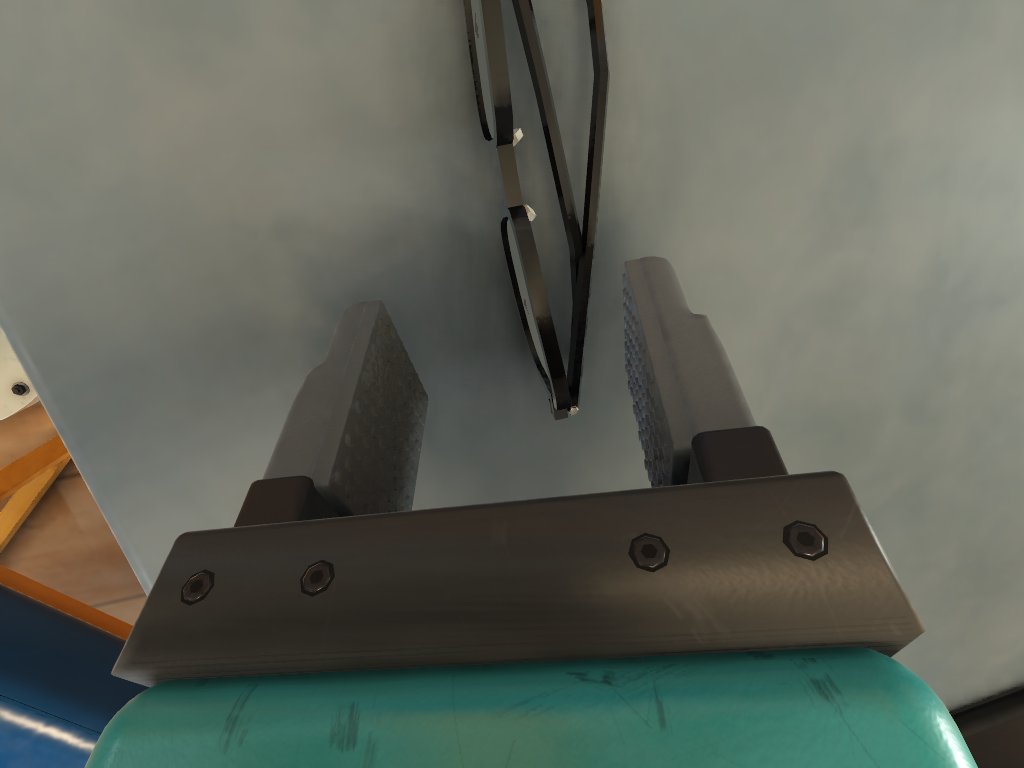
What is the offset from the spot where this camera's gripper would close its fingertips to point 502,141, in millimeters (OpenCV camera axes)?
(-3, -46, -11)

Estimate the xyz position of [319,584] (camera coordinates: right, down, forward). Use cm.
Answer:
(-2.5, 2.6, 6.5)

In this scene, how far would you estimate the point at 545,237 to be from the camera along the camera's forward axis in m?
0.164

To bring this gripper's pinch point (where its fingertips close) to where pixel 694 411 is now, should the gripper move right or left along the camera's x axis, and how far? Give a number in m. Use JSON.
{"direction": "right", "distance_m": 0.029}

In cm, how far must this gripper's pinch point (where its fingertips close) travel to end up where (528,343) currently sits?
4.0

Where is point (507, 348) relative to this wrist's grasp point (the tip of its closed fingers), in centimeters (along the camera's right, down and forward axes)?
(-0.2, 0.0, 4.4)

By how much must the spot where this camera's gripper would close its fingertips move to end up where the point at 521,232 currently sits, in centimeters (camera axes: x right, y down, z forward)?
(0.2, -2.5, -0.8)

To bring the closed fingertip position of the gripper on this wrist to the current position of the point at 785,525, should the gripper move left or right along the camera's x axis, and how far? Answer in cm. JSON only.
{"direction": "right", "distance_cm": 3.2}

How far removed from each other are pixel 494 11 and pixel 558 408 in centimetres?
9.4

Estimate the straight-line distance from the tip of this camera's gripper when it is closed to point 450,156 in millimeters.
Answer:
64

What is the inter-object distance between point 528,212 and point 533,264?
24 millimetres

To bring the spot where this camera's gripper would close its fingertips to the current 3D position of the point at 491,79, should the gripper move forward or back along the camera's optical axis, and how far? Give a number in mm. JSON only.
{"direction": "back", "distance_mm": 22}

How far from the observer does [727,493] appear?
2.50 inches

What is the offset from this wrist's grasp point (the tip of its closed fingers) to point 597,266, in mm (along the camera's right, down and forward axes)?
(29, -28, 38)

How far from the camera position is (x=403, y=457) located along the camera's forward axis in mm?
120

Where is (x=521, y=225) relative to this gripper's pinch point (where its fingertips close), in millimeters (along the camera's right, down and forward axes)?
(2, -27, -8)

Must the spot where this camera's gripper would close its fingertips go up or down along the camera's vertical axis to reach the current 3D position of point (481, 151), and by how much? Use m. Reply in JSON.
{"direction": "up", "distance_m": 0.059}

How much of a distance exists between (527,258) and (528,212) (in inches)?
0.91

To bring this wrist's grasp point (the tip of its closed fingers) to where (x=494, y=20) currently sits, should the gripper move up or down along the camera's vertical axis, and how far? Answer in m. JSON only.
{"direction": "up", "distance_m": 0.065}

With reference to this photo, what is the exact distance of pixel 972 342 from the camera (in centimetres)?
19.9
